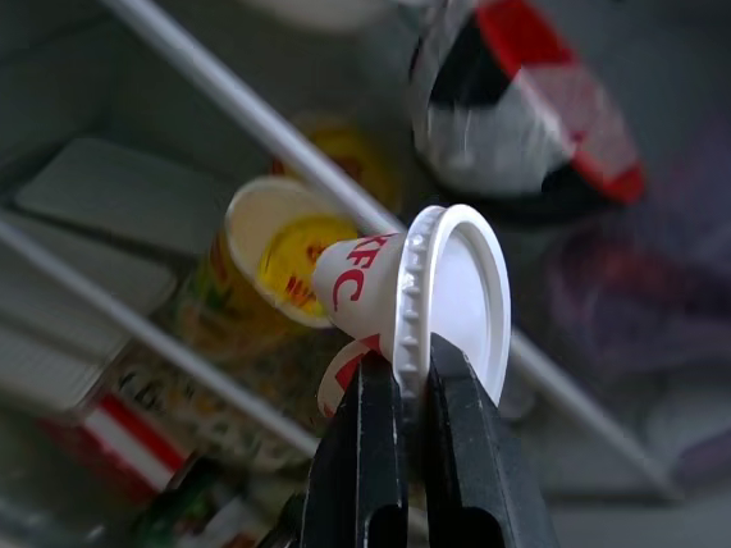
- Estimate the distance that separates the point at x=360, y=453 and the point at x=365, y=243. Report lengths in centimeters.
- The distance is about 5.7 centimeters.
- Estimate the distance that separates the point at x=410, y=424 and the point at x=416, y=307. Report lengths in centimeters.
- The distance is about 2.0 centimeters.
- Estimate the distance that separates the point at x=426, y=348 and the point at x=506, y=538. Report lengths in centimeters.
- The distance is about 3.2 centimeters.
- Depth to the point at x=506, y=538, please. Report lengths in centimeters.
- About 6.2 centimeters.
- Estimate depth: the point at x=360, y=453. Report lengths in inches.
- Estimated at 2.7 inches.
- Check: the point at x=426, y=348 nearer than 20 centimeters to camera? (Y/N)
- Y
